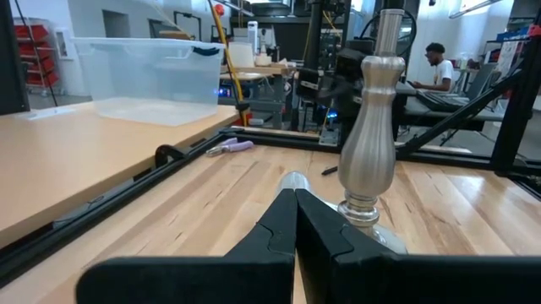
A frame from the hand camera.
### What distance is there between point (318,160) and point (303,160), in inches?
~1.3 in

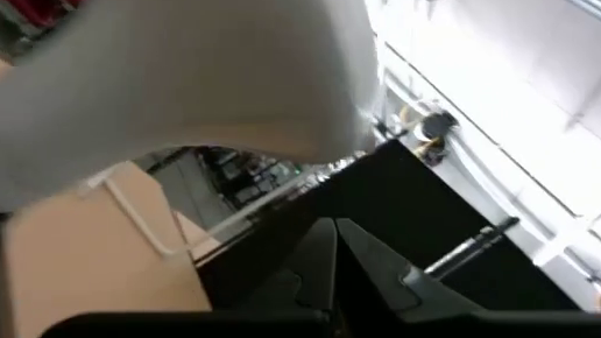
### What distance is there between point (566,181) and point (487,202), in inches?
~35.3 in

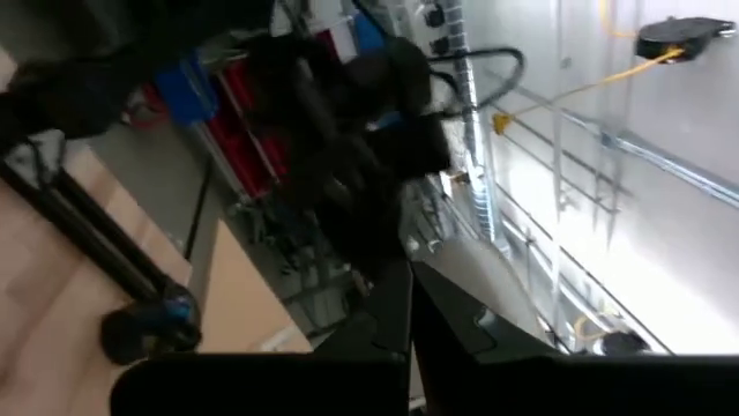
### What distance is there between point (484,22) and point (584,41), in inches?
~49.1 in

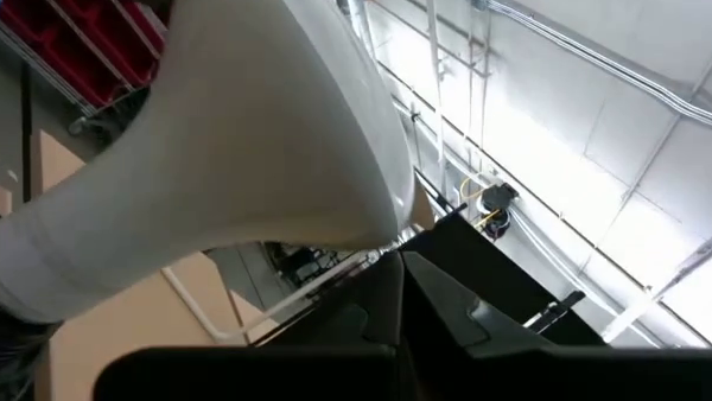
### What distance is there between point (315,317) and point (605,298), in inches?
~123.0 in

